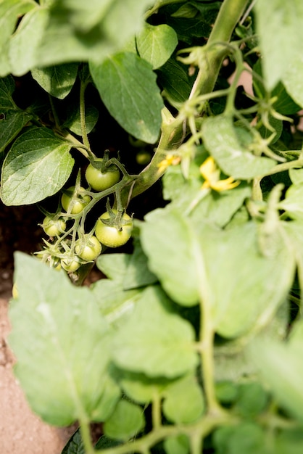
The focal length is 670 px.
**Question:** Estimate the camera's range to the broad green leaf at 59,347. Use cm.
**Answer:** Depth: 29.1 cm.

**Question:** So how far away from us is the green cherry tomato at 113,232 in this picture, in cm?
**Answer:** About 40.1 cm from the camera.

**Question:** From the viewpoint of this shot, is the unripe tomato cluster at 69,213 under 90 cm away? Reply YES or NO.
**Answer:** YES

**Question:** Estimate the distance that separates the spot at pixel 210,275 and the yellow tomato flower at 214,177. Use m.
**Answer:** Estimated: 0.052 m.

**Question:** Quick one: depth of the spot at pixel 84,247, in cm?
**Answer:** Somewhere near 40.9 cm.

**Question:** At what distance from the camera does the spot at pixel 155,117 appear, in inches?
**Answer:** 13.4 in.

